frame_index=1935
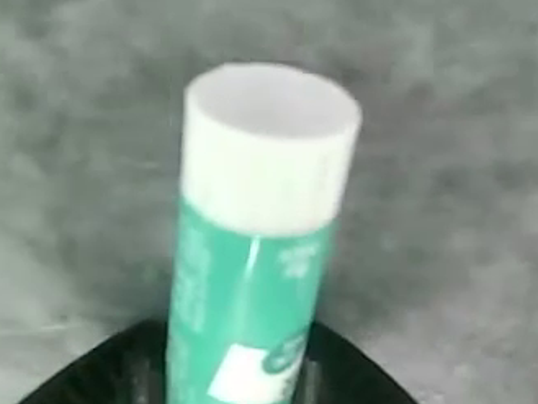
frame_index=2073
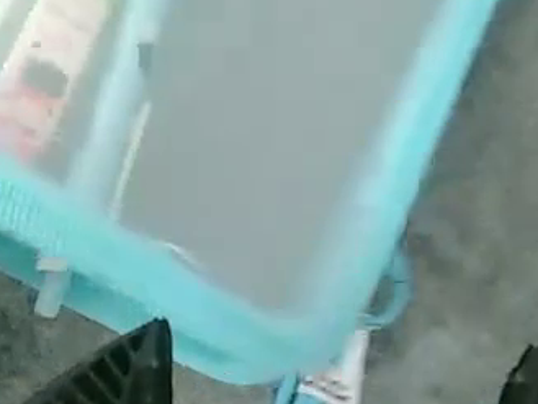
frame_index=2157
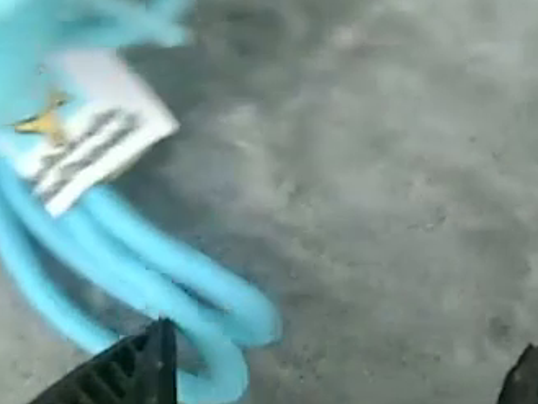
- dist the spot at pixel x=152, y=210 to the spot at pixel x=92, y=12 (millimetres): 38
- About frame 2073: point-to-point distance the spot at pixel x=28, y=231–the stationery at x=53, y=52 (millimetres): 63
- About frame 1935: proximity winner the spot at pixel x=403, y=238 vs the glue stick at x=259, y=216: glue stick at x=259, y=216
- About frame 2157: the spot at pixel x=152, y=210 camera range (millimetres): 137
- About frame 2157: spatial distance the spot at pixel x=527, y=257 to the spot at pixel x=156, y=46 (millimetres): 80
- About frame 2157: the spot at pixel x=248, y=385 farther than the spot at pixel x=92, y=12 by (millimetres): 21
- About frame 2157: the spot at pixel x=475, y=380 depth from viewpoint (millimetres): 142
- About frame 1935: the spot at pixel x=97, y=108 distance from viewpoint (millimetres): 95
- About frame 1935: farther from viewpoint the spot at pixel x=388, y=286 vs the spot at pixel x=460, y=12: spot at pixel x=388, y=286
